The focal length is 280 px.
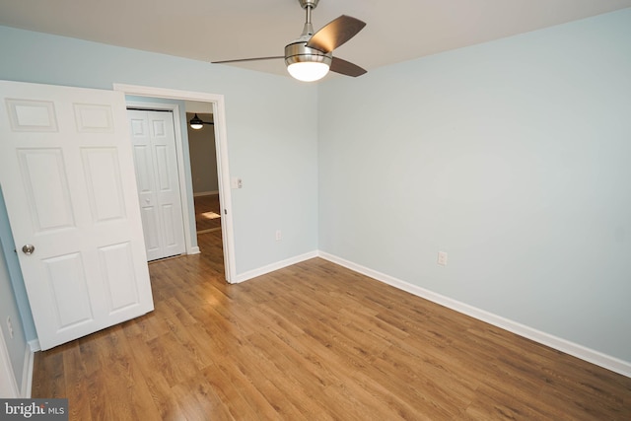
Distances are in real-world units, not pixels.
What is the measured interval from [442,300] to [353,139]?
2.06m

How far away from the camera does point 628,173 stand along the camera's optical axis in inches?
72.9

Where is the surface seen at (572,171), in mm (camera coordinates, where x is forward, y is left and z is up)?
(2047, -1868, 287)

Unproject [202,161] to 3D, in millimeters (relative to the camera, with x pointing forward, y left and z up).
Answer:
(9344, 3749, 1637)

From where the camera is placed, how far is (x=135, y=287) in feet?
8.64

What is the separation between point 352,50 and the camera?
8.14 ft

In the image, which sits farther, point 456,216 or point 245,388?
point 456,216

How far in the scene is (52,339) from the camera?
2244mm

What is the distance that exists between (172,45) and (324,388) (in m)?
2.91

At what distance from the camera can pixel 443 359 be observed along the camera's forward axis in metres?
2.15

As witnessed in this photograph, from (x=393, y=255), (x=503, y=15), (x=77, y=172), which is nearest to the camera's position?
(x=503, y=15)

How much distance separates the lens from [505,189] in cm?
236

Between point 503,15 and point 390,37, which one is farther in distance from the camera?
point 390,37

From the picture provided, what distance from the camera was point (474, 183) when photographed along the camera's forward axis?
2.53m

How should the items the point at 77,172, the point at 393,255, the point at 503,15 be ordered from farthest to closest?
the point at 393,255
the point at 77,172
the point at 503,15

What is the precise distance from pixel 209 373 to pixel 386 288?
2.04 m

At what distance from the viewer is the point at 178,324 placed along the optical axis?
8.48 feet

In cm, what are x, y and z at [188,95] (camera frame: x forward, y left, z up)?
(274, 123, 112)

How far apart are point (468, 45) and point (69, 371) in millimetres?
4014

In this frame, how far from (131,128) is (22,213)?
6.56 ft

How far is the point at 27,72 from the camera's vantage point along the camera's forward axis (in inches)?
79.8

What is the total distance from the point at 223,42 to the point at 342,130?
1718 mm

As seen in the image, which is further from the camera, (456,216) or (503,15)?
(456,216)
